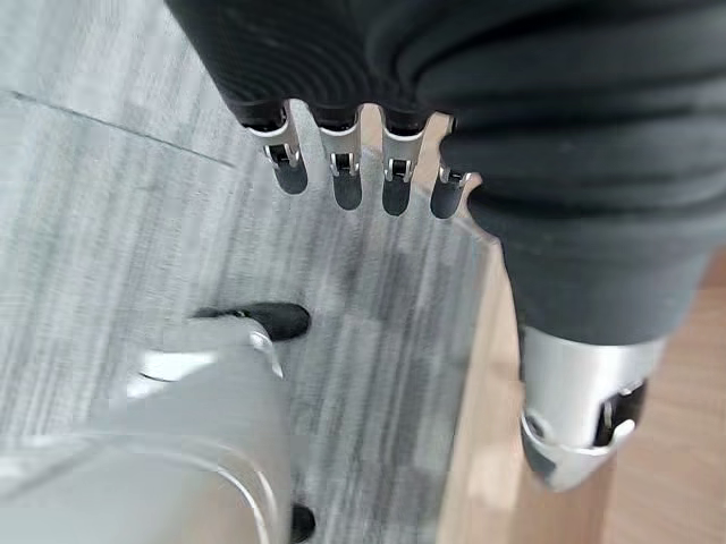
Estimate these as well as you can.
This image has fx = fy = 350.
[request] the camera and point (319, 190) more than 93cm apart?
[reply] No.
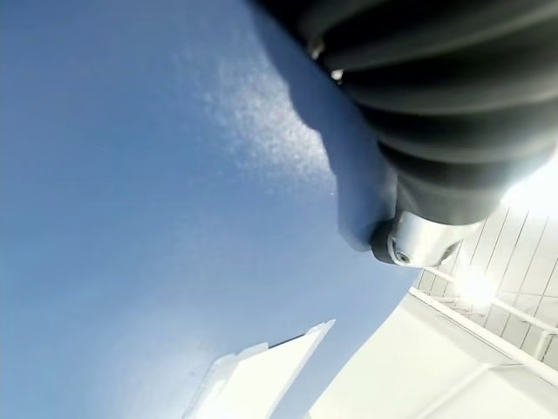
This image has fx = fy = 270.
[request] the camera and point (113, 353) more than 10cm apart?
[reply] No.
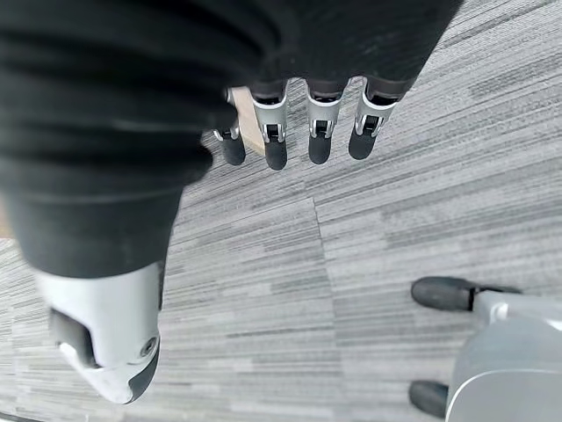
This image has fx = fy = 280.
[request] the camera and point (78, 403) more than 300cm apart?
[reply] No.
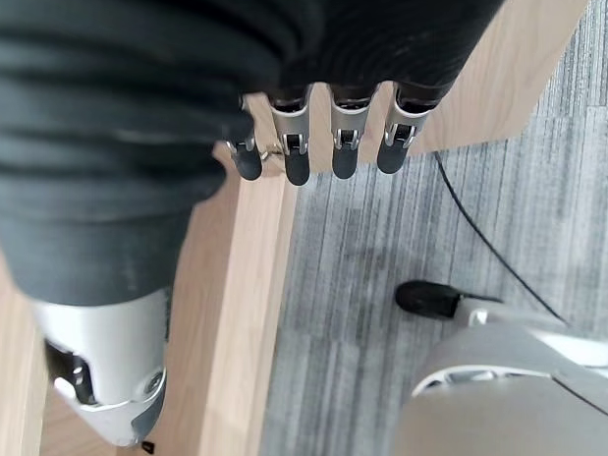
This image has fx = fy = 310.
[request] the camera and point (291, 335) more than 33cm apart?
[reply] Yes.
